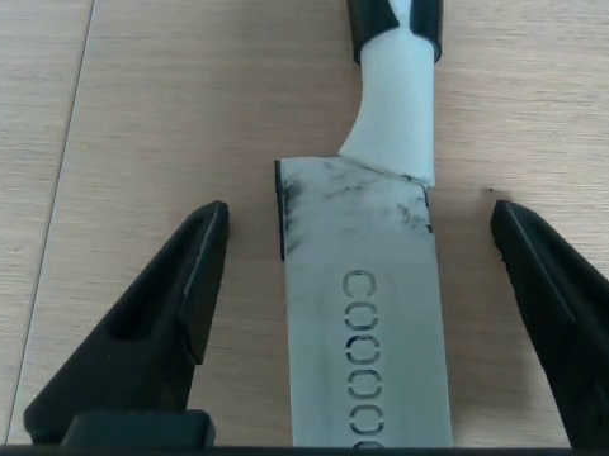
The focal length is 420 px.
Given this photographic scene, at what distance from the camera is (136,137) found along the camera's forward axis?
15.2 centimetres

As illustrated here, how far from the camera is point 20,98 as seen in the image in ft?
0.521

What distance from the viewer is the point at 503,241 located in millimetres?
116

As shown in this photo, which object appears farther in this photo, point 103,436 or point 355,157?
point 355,157

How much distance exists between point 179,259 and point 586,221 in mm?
130

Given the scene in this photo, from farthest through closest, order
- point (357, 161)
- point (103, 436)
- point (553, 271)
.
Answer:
point (357, 161) > point (553, 271) > point (103, 436)

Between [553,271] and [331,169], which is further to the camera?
[331,169]

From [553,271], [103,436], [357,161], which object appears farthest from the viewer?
[357,161]

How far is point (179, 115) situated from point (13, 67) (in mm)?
67

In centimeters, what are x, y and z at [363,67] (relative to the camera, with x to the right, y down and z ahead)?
(2.0, -5.4, 13.7)

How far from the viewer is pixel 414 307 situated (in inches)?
4.73

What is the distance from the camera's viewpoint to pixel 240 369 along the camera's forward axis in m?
0.132

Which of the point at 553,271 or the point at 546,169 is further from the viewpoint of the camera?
the point at 546,169

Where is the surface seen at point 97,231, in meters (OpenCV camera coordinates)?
(-0.070, 0.001, 0.145)

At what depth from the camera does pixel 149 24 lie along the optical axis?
163mm

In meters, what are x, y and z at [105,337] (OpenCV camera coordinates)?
(-0.037, 0.021, 0.081)

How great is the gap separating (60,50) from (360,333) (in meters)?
0.152

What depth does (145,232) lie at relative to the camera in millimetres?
144

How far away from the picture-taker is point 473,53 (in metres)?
0.151

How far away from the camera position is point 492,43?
151 mm

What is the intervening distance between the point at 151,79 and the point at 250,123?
4.2 centimetres

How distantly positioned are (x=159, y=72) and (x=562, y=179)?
0.493 ft

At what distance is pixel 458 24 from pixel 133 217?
0.454ft
